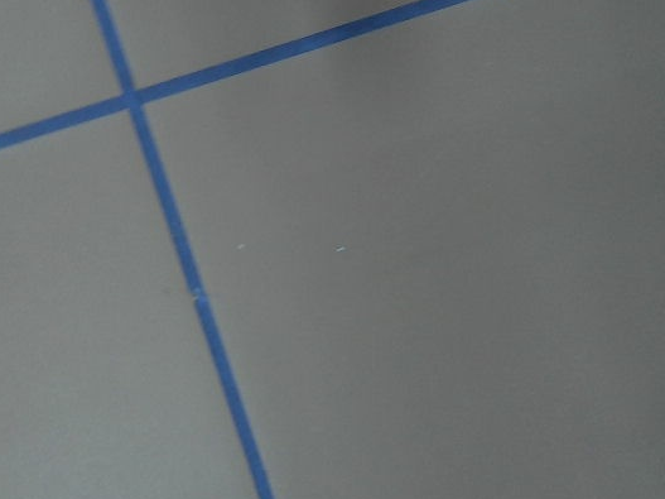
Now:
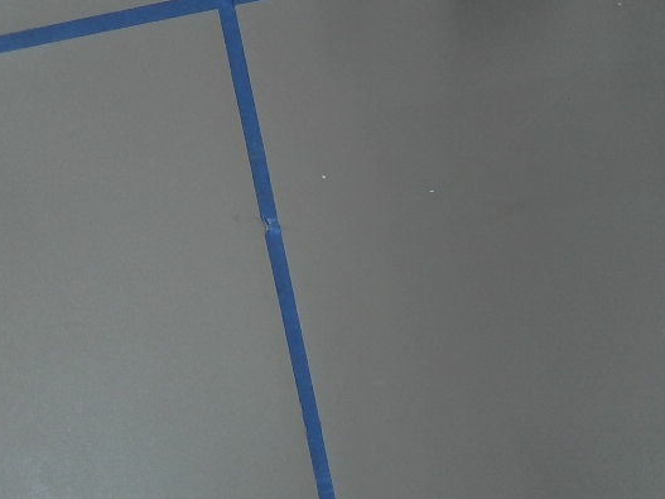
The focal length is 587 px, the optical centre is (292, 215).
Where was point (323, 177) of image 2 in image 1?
[240, 246]
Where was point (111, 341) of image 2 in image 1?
[65, 418]
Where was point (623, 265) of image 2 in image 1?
[525, 295]
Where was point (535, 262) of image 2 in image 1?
[443, 301]
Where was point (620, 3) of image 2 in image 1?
[486, 62]
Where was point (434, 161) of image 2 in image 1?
[339, 220]
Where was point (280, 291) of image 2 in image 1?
[214, 354]
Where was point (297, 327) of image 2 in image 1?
[233, 386]
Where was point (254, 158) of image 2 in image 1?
[176, 237]
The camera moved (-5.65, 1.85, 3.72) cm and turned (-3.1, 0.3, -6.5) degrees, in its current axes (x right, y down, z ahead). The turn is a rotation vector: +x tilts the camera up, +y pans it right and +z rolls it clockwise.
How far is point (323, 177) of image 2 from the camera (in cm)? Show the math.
Same point in image 1: (240, 246)
Lens distortion: small
With the camera's turn undone = (240, 246) rotated by (3.1, -0.3, 6.5) degrees = (236, 208)
Disparity in x = 236 - 323 = -87 px
Pixels from centre = 236 - 292 = -56 px
Depth = (focal length * move right - pixels from centre * move ahead) / disparity = (587 * (-5.65) - (-56) * 3.72) / (-87) = (-3316.55 - (-208.32)) / (-87) = -3108.23 / (-87) = 35.7 cm
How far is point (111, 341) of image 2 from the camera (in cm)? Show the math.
Same point in image 1: (65, 418)
Lens distortion: small
With the camera's turn undone = (65, 418) rotated by (3.1, -0.3, 6.5) degrees = (46, 357)
Disparity in x = 46 - 111 = -65 px
Pixels from centre = 46 - 292 = -246 px
Depth = (focal length * move right - pixels from centre * move ahead) / disparity = (587 * (-5.65) - (-246) * 3.72) / (-65) = (-3316.55 - (-915.12)) / (-65) = -2401.43 / (-65) = 36.9 cm
